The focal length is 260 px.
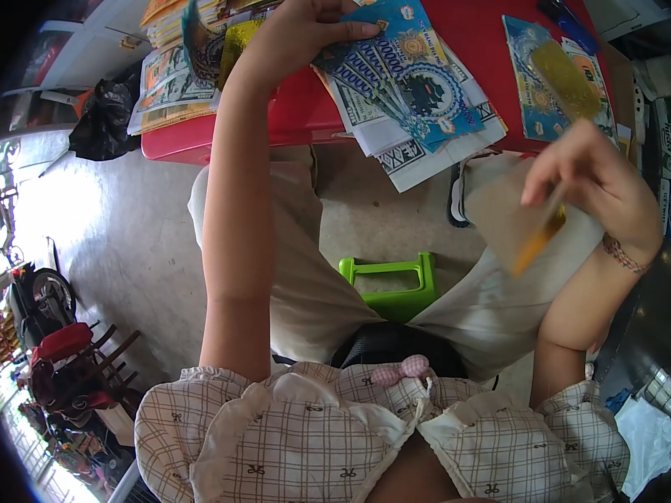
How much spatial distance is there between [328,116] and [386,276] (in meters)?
0.628

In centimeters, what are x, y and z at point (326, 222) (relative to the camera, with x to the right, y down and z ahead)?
(-2.7, -8.7, 77.0)

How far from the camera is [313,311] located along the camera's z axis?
34.4cm

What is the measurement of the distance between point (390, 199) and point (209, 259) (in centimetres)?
57.6

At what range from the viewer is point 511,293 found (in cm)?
29.1

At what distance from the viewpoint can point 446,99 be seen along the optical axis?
18.3 cm

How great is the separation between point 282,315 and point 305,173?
0.199 m

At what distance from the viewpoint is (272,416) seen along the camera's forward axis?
162mm

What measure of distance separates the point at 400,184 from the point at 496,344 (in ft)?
0.940

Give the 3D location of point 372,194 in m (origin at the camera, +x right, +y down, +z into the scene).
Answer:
(0.104, -0.163, 0.717)

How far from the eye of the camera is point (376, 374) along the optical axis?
0.695 ft

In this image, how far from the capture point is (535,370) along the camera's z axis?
236 mm

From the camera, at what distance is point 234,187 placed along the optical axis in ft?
0.638

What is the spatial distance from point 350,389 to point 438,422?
9.3 cm

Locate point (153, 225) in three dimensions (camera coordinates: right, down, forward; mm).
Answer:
(-833, -122, 961)

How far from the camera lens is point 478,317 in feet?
1.087

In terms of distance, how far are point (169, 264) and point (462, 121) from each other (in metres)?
1.135

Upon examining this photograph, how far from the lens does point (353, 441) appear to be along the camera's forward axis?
15.1 cm
